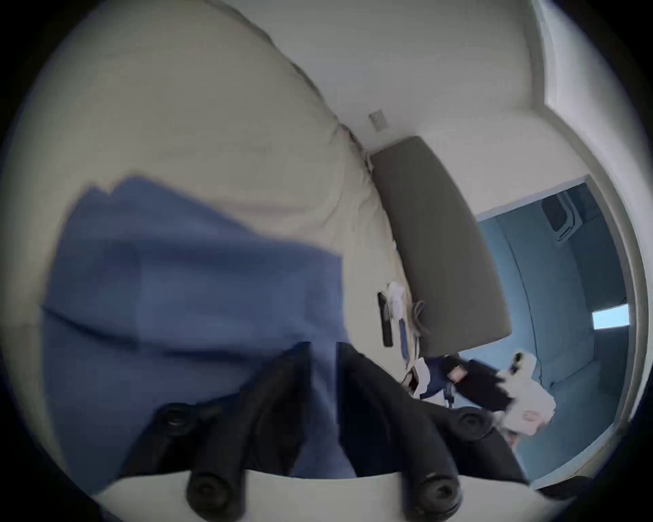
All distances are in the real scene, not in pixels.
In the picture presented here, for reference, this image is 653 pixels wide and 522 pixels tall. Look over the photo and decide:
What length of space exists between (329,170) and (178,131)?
1.298 ft

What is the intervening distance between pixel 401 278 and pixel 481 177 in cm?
91.6

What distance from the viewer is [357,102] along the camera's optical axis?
1017 millimetres

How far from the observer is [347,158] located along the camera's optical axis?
0.766m

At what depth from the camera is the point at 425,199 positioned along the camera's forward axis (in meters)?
1.037

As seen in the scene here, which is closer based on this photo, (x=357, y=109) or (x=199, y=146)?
(x=199, y=146)

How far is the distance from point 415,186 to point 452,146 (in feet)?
1.813

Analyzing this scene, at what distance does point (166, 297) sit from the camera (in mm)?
95

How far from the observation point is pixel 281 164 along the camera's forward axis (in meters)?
0.283

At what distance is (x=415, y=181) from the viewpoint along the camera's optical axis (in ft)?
3.644

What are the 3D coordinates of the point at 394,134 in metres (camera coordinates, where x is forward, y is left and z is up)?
(1.250, -0.531, 1.006)

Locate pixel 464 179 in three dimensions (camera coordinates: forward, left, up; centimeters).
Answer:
(98.8, -90.6, 54.1)

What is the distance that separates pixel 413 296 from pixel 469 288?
0.292 m

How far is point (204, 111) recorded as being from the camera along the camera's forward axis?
16.0 centimetres

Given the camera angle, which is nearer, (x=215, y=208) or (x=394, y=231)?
(x=215, y=208)

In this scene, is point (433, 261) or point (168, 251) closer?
point (168, 251)

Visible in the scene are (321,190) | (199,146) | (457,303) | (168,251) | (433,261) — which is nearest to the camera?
(168,251)

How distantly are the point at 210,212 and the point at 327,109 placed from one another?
112.5cm

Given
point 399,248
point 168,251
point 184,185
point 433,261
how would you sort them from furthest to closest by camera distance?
point 399,248, point 433,261, point 184,185, point 168,251

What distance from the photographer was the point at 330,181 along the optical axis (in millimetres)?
454

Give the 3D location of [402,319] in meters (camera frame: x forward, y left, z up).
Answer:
(0.651, -0.274, -0.209)

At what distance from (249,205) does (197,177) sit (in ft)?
0.217

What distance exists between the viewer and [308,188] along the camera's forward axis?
340 mm
